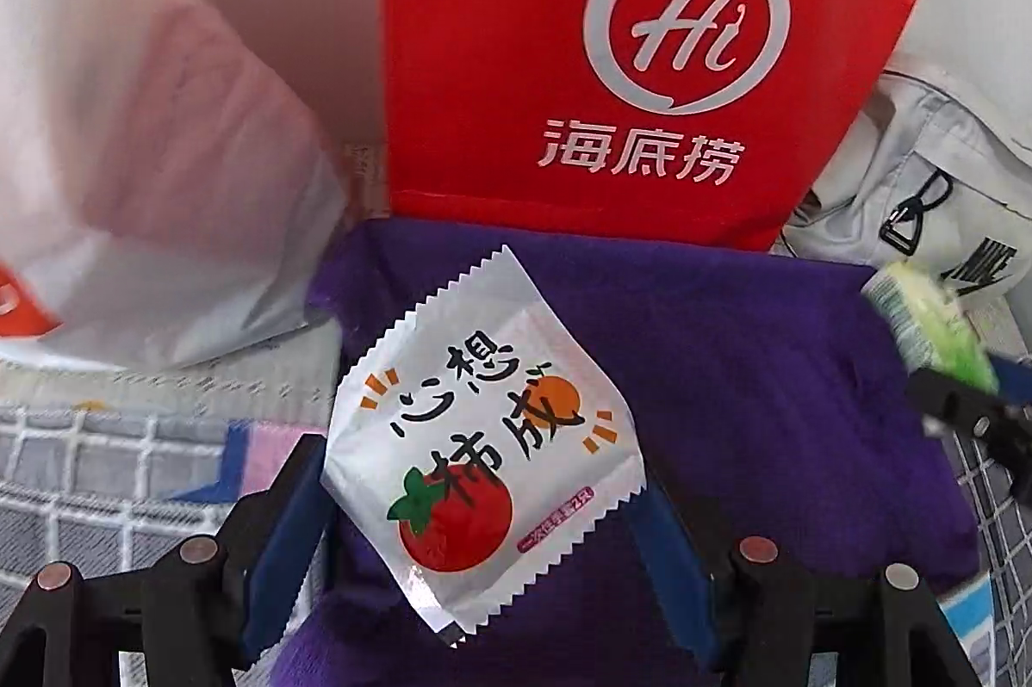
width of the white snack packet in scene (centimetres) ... 5.6
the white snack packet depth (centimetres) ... 9.5
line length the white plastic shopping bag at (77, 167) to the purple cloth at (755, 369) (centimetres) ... 30.9
